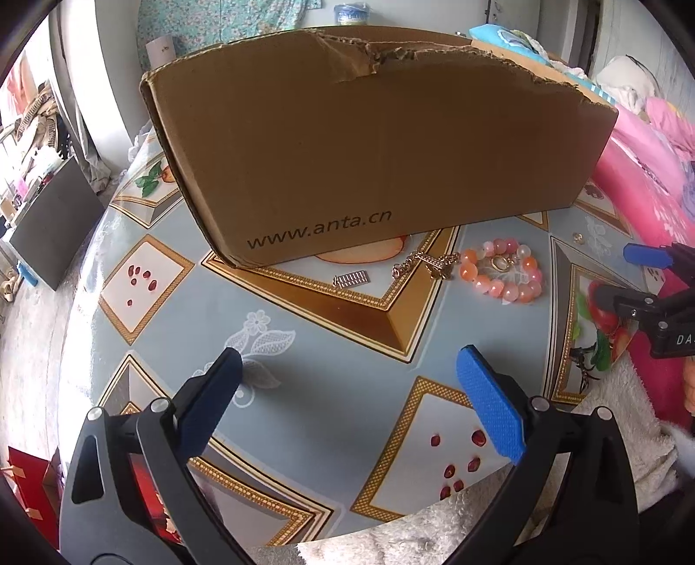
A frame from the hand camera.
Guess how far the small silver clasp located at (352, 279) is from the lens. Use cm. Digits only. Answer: 14.1
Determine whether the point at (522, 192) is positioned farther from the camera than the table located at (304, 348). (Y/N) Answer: Y
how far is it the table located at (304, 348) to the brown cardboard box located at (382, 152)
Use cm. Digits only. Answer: 9.4
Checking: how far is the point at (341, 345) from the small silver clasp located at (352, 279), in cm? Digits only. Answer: 3.7
